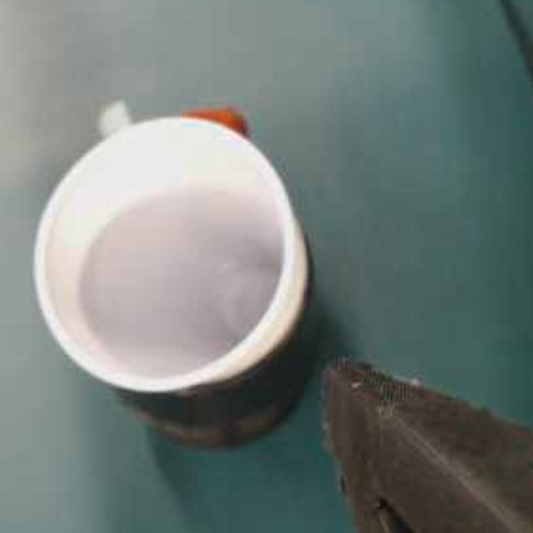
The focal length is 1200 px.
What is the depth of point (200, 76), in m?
0.455
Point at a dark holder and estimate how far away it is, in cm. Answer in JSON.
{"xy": [245, 406], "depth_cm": 34.4}
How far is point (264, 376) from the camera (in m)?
0.334
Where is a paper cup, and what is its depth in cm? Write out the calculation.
Location: (173, 255)
Edge pixels: (146, 120), (200, 443)
Apparent size = √((200 - 146)² + (443 - 120)²) = 327 px
Actual size ≈ 9.9 cm
Depth = focal length · actual size / apparent size = 1200 · 9.9 / 327 = 36.3 cm
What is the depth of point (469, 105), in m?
0.430
